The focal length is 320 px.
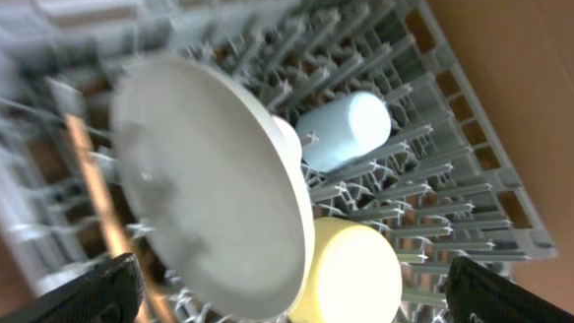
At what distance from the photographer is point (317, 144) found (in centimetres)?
34.4

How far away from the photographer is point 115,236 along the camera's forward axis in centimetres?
23.7

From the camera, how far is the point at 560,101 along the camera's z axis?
1.236 feet

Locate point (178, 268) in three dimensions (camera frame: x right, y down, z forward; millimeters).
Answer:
(-81, 80, 241)

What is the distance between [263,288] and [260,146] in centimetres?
9.6

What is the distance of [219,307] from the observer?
22.4cm

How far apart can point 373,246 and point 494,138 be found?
10.54 inches

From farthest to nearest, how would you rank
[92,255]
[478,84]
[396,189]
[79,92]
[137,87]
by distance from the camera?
[478,84]
[396,189]
[79,92]
[92,255]
[137,87]

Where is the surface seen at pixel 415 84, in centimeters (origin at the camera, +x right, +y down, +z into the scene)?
(17.3, -10.4, 42.2)

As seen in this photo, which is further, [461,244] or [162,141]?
[461,244]

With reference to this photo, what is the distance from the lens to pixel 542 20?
0.36 m

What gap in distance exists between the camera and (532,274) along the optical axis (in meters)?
0.50

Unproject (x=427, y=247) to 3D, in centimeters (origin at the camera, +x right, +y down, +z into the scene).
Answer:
(20.1, 12.3, 45.3)

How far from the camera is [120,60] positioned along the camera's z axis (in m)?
0.31

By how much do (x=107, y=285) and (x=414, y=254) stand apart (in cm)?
31.4

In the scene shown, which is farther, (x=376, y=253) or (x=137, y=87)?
(x=376, y=253)

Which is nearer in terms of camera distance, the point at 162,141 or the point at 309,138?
the point at 162,141

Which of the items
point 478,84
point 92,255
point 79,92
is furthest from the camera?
point 478,84

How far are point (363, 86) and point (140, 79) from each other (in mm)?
331

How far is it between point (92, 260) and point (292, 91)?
0.26 m

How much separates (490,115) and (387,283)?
0.30m

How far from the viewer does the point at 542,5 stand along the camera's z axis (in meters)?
0.35

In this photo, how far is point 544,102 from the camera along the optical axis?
388 millimetres
